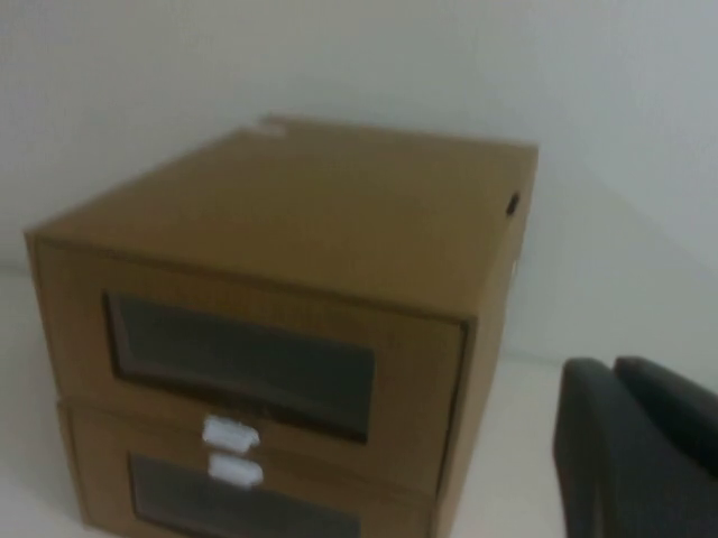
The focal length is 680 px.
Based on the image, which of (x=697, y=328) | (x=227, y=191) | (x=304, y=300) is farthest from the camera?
(x=697, y=328)

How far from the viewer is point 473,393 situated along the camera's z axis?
46.4 cm

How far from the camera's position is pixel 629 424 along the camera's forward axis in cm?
8.9

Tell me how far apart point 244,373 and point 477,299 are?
0.154m

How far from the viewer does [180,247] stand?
1.371 feet

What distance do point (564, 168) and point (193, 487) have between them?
0.449 metres

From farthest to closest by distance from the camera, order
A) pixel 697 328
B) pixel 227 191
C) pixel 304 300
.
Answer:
1. pixel 697 328
2. pixel 227 191
3. pixel 304 300

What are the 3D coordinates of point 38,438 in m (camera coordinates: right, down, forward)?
(-0.285, 0.149, 0.626)

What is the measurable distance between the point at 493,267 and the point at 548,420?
336mm

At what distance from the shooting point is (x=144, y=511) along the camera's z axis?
0.513 metres

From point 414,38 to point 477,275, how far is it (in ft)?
1.107

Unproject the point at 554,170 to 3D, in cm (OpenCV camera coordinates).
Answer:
(20.1, -10.4, 66.9)

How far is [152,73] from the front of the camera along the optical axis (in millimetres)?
747

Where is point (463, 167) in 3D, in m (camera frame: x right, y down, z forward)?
(0.100, -0.096, 0.597)

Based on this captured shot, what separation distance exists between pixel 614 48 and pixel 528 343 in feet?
1.049

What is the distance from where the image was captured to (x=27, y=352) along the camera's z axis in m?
0.748

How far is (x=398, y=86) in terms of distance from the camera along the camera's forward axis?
67.7cm

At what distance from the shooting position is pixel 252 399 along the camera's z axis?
17.09 inches

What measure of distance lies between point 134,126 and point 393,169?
1.171ft

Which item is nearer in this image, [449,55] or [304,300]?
[304,300]

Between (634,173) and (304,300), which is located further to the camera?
(634,173)

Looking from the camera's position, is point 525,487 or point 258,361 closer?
point 258,361

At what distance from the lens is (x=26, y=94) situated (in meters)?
0.804
